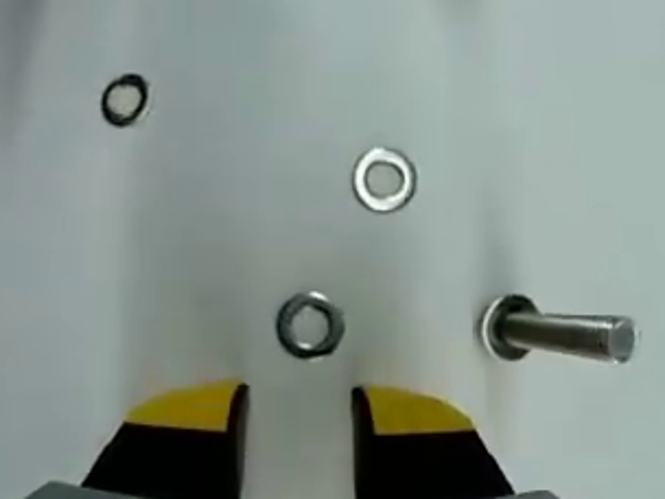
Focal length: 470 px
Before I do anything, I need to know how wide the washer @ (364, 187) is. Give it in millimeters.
19 millimeters

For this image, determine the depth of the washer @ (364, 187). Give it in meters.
0.14 meters

